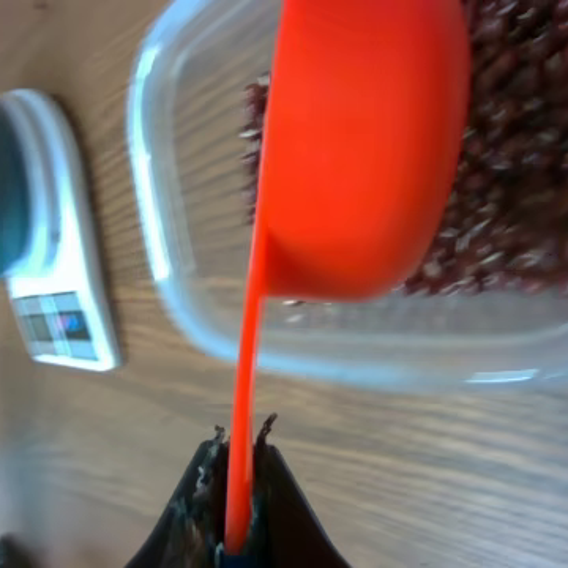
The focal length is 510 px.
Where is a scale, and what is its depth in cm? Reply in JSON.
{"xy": [54, 278], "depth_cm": 39.1}
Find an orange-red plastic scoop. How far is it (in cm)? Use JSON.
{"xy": [369, 95], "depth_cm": 8.7}
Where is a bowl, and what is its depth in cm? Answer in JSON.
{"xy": [401, 344], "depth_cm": 20.3}
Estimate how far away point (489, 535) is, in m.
0.188
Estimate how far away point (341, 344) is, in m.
0.224
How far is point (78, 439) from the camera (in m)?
0.469
